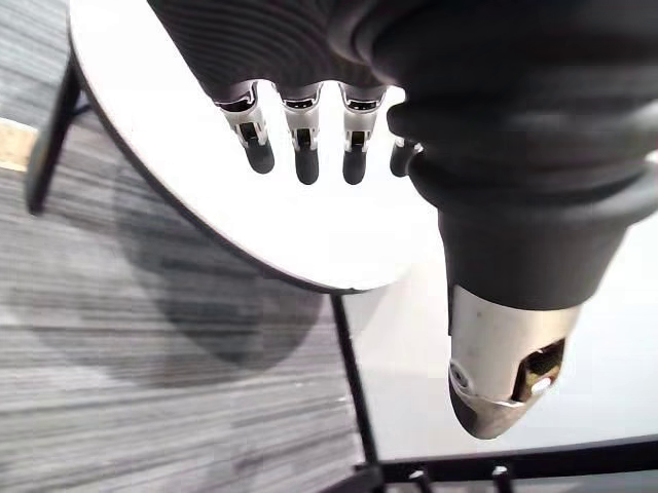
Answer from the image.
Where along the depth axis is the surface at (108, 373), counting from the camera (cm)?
51 centimetres.
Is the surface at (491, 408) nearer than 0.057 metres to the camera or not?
No.
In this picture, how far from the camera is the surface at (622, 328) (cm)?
51 centimetres.
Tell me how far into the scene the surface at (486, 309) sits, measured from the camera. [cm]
7 centimetres.
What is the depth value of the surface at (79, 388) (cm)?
48 centimetres.
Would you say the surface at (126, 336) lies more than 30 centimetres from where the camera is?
Yes.
